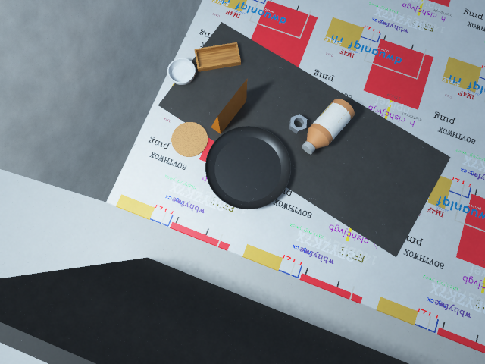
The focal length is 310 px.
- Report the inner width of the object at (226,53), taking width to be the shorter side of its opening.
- 4.7 cm.
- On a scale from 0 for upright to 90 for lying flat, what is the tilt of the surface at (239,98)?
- 0°.
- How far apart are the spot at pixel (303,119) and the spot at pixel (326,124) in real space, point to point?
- 6.6 cm.
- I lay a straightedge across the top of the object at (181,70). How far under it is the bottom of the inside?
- 1.7 cm.
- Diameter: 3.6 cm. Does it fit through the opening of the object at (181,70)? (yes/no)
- Yes.
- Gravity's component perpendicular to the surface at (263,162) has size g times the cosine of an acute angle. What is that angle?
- 0°.
